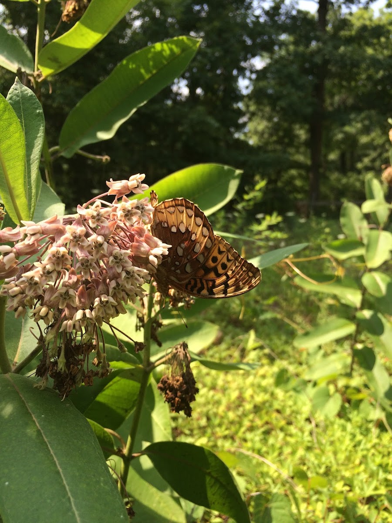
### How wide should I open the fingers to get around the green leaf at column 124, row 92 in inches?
The width across the green leaf at column 124, row 92 works out to 2.1 inches.

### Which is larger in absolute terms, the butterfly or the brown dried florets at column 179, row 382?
Taking the butterfly and the brown dried florets at column 179, row 382 at their real sizes, the bigger is the butterfly.

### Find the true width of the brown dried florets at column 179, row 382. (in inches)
The width across the brown dried florets at column 179, row 382 works out to 0.6 inches.

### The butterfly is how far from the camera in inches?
Relative to the camera, the butterfly sits at a depth of 9.9 inches.

